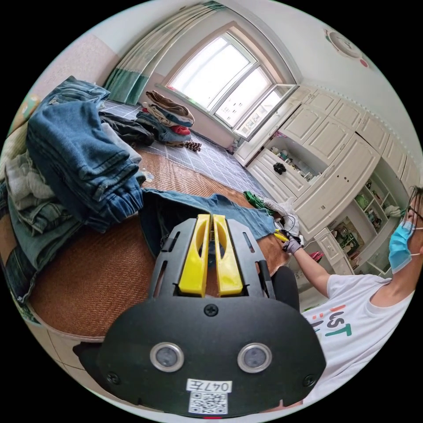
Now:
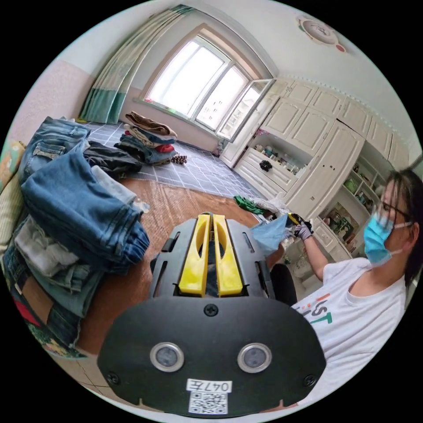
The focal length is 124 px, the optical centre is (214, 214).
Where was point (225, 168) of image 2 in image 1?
[238, 165]
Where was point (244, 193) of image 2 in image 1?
[254, 192]
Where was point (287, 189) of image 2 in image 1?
[299, 195]
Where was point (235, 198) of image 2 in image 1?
[245, 193]
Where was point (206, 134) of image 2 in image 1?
[223, 130]
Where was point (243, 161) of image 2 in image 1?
[257, 161]
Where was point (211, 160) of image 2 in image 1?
[224, 155]
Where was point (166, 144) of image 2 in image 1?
[182, 126]
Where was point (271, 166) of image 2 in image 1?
[285, 170]
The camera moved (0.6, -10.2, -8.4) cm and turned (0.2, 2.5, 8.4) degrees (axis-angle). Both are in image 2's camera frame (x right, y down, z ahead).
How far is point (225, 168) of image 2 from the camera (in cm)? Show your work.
Match in image 1: (238, 165)
Lens distortion: small
With the camera's turn undone = (238, 165) rotated by (-0.2, -2.5, -8.4) degrees = (225, 163)
Shift in y = 163 - 168 = -5 px, too small to triangulate
Depth by eye ≈ 333.3 cm
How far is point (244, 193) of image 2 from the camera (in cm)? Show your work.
Match in image 1: (254, 192)
Lens distortion: small
With the camera's turn undone = (254, 192) rotated by (-0.2, -2.5, -8.4) degrees = (245, 188)
Shift in y = 188 - 193 = -5 px, too small to triangulate
Depth by eye ≈ 240.1 cm
